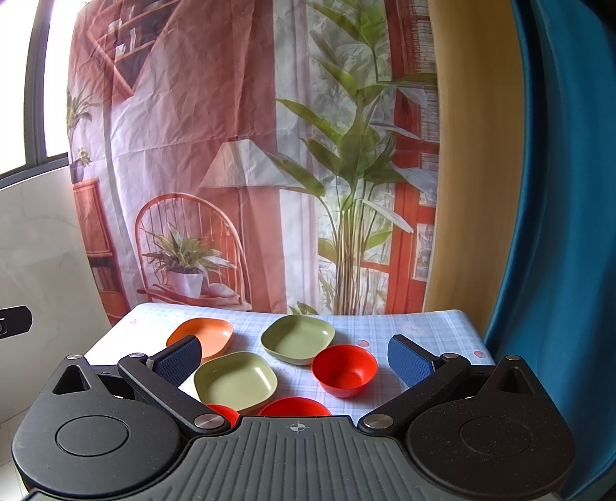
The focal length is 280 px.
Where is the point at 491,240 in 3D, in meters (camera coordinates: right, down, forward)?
(0.548, -0.078, 0.661)

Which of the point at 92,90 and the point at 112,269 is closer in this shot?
the point at 92,90

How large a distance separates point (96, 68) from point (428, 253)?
49.11 inches

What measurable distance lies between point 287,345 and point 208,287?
37.7cm

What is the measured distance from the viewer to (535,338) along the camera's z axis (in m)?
0.39

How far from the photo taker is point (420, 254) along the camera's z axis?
694 mm

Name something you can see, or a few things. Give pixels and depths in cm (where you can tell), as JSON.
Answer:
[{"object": "printed backdrop", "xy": [231, 154], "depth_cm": 69.8}, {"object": "desk", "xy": [424, 331], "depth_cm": 63.8}, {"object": "whole red bowl", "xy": [343, 369], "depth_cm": 54.2}, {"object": "orange plate", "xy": [204, 336]}]

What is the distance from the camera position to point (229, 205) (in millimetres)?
761

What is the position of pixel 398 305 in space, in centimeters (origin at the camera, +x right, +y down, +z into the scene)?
(28.7, 10.0, 75.5)

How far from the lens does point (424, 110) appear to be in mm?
551

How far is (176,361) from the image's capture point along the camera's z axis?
103 millimetres

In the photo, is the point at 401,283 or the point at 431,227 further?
the point at 401,283

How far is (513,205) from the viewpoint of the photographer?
60.6cm

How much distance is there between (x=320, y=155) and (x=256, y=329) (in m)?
0.46

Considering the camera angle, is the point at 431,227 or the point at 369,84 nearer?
the point at 369,84

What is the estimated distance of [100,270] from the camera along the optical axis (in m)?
1.00

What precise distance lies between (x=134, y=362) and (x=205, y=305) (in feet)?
2.86

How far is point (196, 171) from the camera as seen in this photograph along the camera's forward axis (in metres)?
0.74
